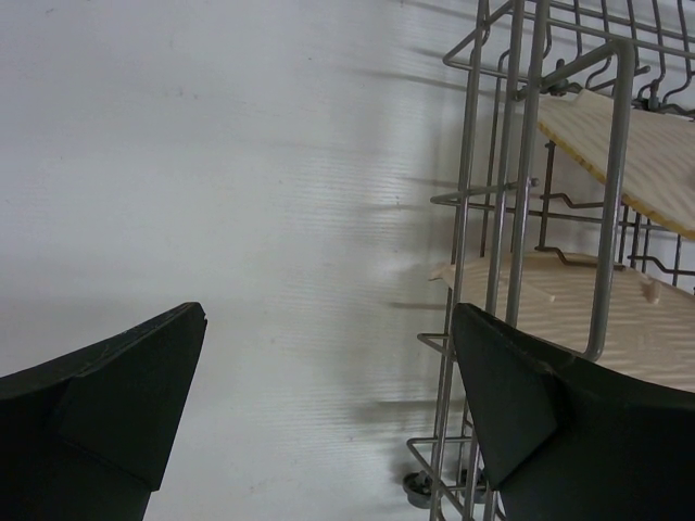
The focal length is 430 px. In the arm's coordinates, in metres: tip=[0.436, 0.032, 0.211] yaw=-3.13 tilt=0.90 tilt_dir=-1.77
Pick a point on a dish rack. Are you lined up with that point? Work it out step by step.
Dish rack: at (628, 53)
Going straight down, the gripper lands at: (279, 282)
Error right in the image ≈ 0.115 m
Error up in the image ≈ 0.098 m
Image right, in the arm's axes = (cos(yaw), sin(yaw)) = (cos(-3.13), sin(-3.13)) = (-1.000, -0.012)
Image up, in the arm's axes = (-sin(yaw), cos(yaw)) = (0.012, -1.000)
Move = error right · image right + error up · image up = 0.115 · (-1.000, -0.012) + 0.098 · (0.012, -1.000) = (-0.114, -0.099) m
Target = tip + move = (0.436, 0.032) + (-0.114, -0.099) = (0.322, -0.067) m
Length of the move = √((-0.114)² + (-0.099)²) = 0.151 m
Lined up (within 0.02 m)? 0.151 ≥ 0.02, so no
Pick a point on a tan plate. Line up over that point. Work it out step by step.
Tan plate: at (659, 162)
Going straight down, the gripper lands at: (279, 282)
Error right in the image ≈ 0.201 m
Error up in the image ≈ 0.073 m
Image right, in the arm's axes = (cos(yaw), sin(yaw)) = (cos(-3.13), sin(-3.13)) = (-1.000, -0.012)
Image up, in the arm's axes = (-sin(yaw), cos(yaw)) = (0.012, -1.000)
Move = error right · image right + error up · image up = 0.201 · (-1.000, -0.012) + 0.073 · (0.012, -1.000) = (-0.200, -0.075) m
Target = tip + move = (0.436, 0.032) + (-0.200, -0.075) = (0.236, -0.043) m
Length of the move = √((-0.200)² + (-0.075)²) = 0.214 m
Lined up before moving (within 0.02 m)? 0.214 ≥ 0.02, so no
